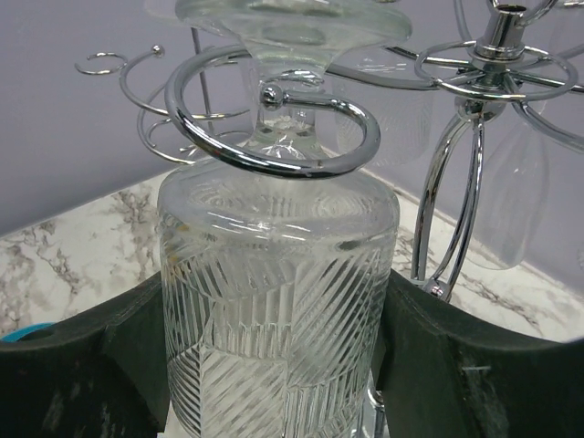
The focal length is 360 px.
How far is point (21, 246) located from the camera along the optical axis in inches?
20.55

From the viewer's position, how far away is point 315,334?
8.8 centimetres

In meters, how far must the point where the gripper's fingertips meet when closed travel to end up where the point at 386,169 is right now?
0.52

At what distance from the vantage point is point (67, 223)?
55.9cm

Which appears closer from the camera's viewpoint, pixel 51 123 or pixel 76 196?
pixel 51 123

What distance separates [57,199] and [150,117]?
21.3 centimetres

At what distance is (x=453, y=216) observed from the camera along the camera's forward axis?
55.6 cm

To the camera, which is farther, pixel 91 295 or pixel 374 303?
pixel 91 295

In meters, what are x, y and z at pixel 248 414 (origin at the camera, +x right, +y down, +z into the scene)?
(-0.012, 0.050, 0.091)

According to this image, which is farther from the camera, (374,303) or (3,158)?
(3,158)

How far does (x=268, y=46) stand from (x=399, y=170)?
0.55 metres

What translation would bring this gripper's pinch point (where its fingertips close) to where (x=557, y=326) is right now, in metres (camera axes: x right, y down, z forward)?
(0.312, 0.102, 0.261)

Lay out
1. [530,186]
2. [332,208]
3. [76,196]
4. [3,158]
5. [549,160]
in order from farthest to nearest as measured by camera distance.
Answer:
[76,196] > [3,158] > [530,186] > [549,160] > [332,208]

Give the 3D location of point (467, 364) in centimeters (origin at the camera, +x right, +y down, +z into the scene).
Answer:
(3.0, 2.5, 6.2)

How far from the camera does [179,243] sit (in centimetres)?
8.8

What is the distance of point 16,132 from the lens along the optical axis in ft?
1.72

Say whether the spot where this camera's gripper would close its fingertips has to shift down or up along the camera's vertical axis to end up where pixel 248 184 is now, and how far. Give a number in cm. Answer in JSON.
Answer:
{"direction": "up", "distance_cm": 2.9}

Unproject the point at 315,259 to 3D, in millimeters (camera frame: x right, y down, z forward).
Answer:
(5, 9, 83)

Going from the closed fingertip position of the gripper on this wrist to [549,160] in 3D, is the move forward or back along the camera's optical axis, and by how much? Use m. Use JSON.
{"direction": "forward", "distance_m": 0.269}

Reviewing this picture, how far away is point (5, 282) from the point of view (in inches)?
18.59

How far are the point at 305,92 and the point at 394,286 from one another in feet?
0.21

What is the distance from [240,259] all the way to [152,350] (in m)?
0.04

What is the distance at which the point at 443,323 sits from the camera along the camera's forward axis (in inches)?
3.15

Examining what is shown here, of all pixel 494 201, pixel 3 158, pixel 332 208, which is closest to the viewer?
pixel 332 208

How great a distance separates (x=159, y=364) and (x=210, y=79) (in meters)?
0.66

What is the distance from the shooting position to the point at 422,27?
47.0cm

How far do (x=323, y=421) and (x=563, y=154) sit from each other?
451 millimetres
